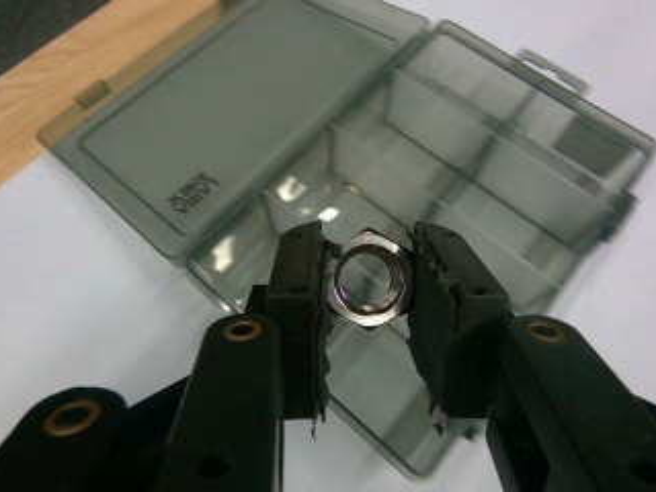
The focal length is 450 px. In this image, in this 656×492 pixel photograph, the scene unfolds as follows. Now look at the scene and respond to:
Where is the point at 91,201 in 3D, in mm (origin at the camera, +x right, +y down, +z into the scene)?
(-133, -25, 249)

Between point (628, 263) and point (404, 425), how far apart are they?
147mm

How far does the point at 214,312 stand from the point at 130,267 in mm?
53

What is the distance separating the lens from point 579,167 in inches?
9.90

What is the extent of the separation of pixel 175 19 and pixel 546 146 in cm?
26.6

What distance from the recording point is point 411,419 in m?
0.204

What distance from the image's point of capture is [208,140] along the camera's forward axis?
25.5cm

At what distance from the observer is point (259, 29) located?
293 millimetres

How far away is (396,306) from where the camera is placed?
0.090m

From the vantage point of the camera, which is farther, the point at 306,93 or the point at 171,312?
the point at 306,93

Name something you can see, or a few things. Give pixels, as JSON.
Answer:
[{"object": "hex nut", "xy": [367, 277]}]

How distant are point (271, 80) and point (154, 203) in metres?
0.107

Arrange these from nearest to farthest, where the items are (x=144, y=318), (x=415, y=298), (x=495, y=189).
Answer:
(x=415, y=298), (x=144, y=318), (x=495, y=189)

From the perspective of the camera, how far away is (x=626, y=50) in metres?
0.292

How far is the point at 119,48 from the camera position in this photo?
31.3 cm

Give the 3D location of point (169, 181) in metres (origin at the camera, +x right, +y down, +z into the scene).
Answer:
(-0.086, -0.035, 0.240)

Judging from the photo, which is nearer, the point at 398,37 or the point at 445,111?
the point at 445,111

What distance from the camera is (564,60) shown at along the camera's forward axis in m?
0.288
